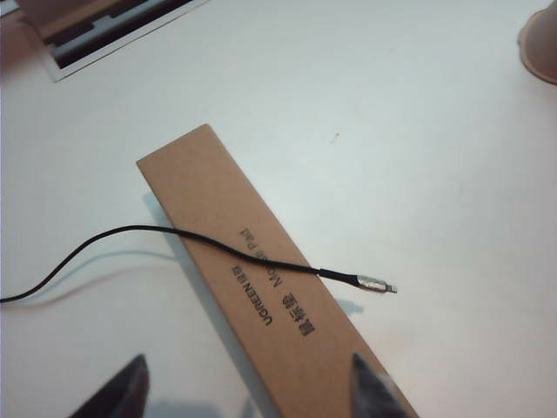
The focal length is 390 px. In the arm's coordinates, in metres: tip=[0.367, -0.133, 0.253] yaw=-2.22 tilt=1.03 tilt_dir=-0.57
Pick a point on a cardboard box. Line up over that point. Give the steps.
Cardboard box: at (298, 339)
Spot straight below the gripper: (303, 409)
Error right in the image ≈ -0.003 m
Error up in the image ≈ 0.039 m
Image right, in the arm's axes = (cos(yaw), sin(yaw)) = (cos(-2.22), sin(-2.22)) = (-0.605, -0.797)
Image up, in the arm's axes = (-sin(yaw), cos(yaw)) = (0.797, -0.605)
Move = error right * image right + error up * image up = -0.003 * (-0.605, -0.797) + 0.039 * (0.797, -0.605) = (0.033, -0.021) m
Goal = tip + move = (0.367, -0.133) + (0.033, -0.021) = (0.400, -0.154) m
Length of the move = sqrt(0.033^2 + (-0.021)^2) = 0.039 m
Already lined up (within 0.02 m)? 0.039 >= 0.02, so no
